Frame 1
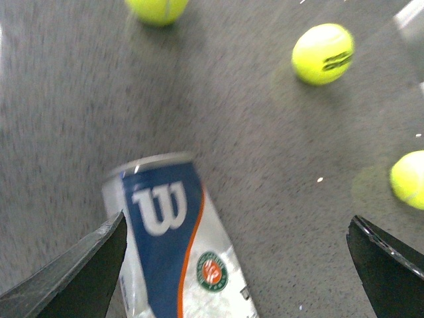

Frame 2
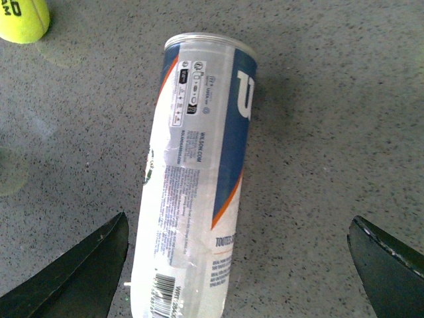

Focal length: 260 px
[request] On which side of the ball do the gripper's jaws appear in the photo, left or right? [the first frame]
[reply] left
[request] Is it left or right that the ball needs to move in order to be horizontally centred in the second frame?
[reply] right
